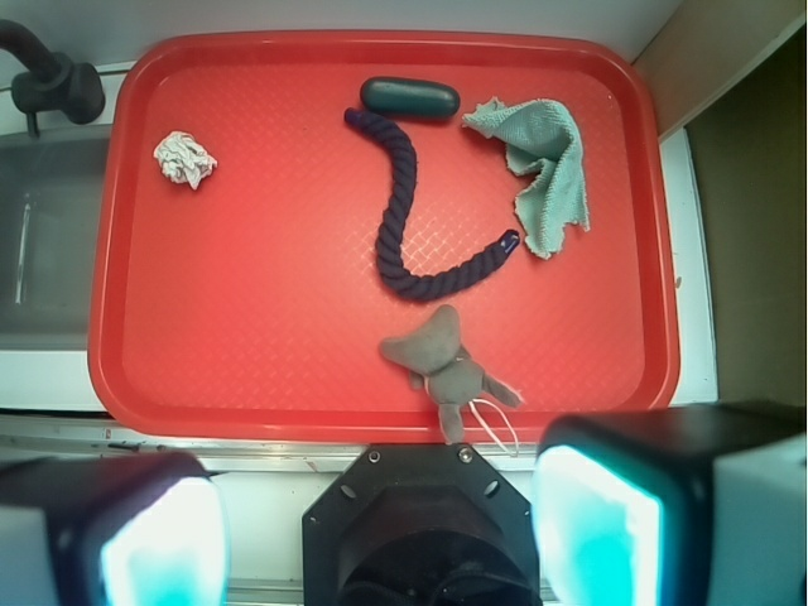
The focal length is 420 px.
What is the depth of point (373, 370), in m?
0.289
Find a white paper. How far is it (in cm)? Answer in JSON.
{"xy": [186, 157], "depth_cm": 28.3}
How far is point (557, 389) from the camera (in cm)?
28.9
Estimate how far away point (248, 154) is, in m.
0.307
